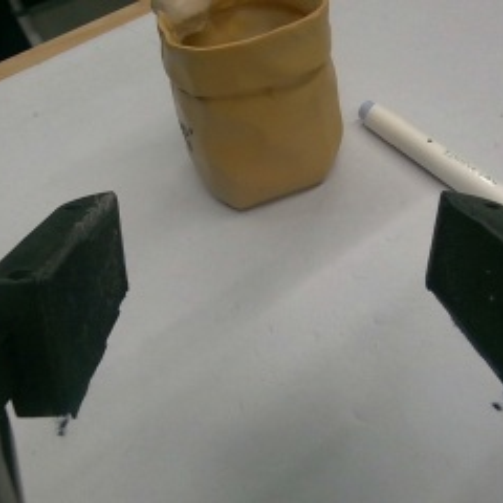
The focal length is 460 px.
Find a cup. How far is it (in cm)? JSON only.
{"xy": [256, 99], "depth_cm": 17.0}
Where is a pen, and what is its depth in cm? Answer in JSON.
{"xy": [462, 172], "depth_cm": 19.4}
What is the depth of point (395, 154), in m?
0.224
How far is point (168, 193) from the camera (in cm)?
23.0
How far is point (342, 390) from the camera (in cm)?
14.9
